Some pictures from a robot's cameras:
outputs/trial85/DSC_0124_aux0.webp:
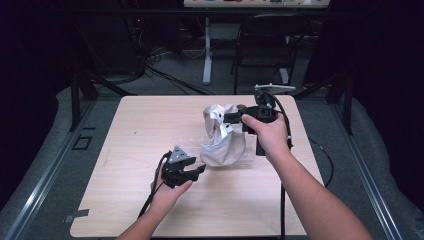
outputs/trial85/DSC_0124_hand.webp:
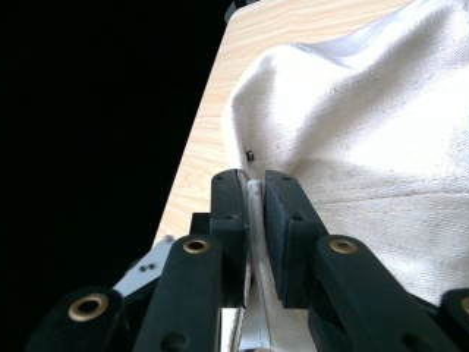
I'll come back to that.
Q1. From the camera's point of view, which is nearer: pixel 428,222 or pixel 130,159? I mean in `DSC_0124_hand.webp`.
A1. pixel 428,222

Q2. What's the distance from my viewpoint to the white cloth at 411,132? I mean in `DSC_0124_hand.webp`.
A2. 165 mm

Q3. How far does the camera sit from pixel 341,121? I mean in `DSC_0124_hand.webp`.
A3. 164 mm

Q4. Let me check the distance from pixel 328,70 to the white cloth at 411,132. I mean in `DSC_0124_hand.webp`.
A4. 60 mm

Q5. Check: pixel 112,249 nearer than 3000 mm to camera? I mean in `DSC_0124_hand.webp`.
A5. yes

